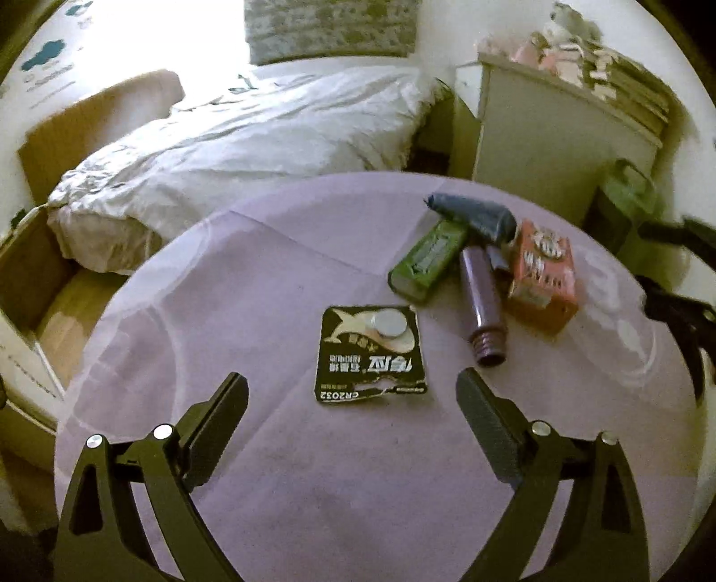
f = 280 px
How far from the camera would you say the spot at [184, 351] is?
A: 22.2 cm B: 32.9 cm C: 15.0 cm D: 48.7 cm
C
Compute the depth of the spot at [154, 129] in camera coordinates.
A: 33.7 cm B: 52.8 cm C: 129.7 cm D: 82.7 cm
C
Of the two, the spot at [222, 329] and the spot at [330, 166], which one is farther back?
A: the spot at [330, 166] B: the spot at [222, 329]
A
How far is the spot at [380, 368] from me, looking through this camera?
A: 28.8 cm B: 110.0 cm C: 14.7 cm D: 56.3 cm
C
Figure out whether the spot at [295, 436] or the spot at [245, 361] is nearer the camera.
A: the spot at [295, 436] B: the spot at [245, 361]
A
